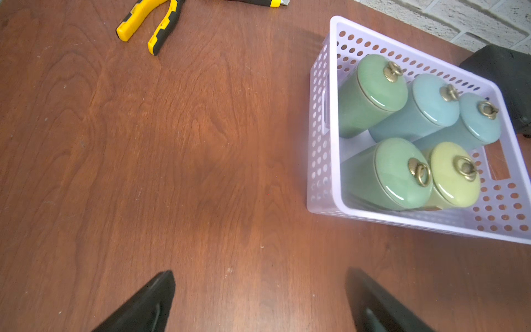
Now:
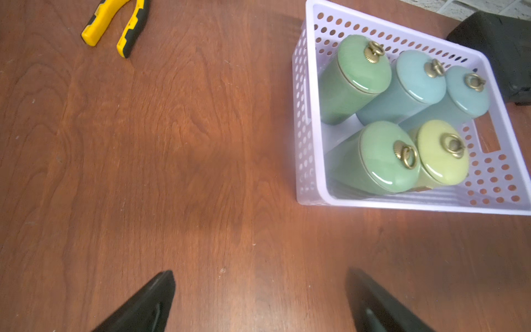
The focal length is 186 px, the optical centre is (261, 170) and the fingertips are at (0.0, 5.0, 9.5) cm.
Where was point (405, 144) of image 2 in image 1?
[420, 162]
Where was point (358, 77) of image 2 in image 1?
[376, 94]
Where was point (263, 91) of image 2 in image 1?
[281, 99]
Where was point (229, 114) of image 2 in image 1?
[247, 118]
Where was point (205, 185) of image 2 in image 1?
[219, 183]
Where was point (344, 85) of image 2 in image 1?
[361, 101]
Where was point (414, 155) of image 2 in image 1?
[428, 173]
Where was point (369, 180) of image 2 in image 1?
[382, 194]
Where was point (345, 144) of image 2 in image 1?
[356, 158]
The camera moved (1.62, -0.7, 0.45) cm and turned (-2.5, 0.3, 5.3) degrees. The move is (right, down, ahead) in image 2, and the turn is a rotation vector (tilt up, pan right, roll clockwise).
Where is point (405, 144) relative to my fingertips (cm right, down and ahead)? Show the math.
Match in image 1: (420, 162)
Lens distortion: small
Corrected for the turn = (420, 162) rotated by (2.5, -0.3, -5.3) degrees = (417, 139)
Disparity in x = 417 - 405 = 12 px
Pixels from centre = 417 - 261 = 156 px
Depth = (focal length · move right - pixels from centre · move ahead) / disparity = (186 · 1.62 - 156 · 0.45) / 12 = (301.32 - 70.2) / 12 = 231.12 / 12 = 19.3 cm
Right of the camera ≈ 15.0 cm
Down from the camera ≈ -2.4 cm
From the fingertips = (right, down, depth) - fingertips = (15.0, -2.4, 19.3) - (0.0, 5.0, 9.5) = (15.0, -7.4, 9.8) cm
Between the fingers? no
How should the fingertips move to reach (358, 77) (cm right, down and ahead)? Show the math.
Match in image 1: (376, 94)
Lens distortion: small
Corrected for the turn = (376, 94) rotated by (2.5, -0.3, -5.3) degrees = (369, 74)
Disparity in x = 369 - 358 = 11 px
Pixels from centre = 369 - 261 = 108 px
Depth = (focal length · move right - pixels from centre · move ahead) / disparity = (186 · 1.62 - 108 · 0.45) / 11 = (301.32 - 48.6) / 11 = 252.72 / 11 = 23.0 cm
Right of the camera ≈ 12.0 cm
Down from the camera ≈ -10.7 cm
From the fingertips = (right, down, depth) - fingertips = (12.0, -10.7, 23.0) - (0.0, 5.0, 9.5) = (12.0, -15.7, 13.5) cm
Between the fingers? no
